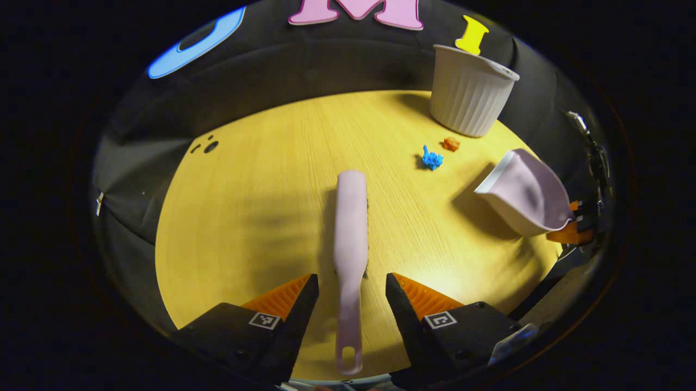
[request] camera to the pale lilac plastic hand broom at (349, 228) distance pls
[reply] 17 centimeters.
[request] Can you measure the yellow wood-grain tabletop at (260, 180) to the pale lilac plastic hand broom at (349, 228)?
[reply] 20 centimeters.
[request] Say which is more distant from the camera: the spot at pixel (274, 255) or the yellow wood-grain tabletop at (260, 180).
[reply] The yellow wood-grain tabletop at (260, 180).
